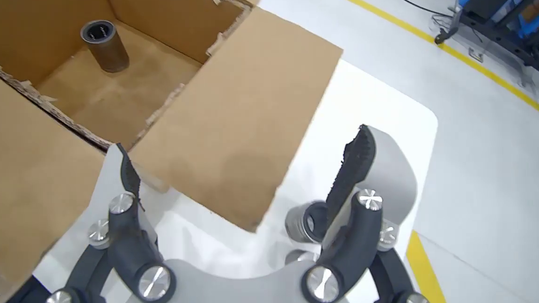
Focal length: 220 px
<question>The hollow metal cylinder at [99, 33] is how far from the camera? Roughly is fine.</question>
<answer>35 cm</answer>
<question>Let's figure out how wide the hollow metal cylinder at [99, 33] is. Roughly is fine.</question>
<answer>5 cm</answer>
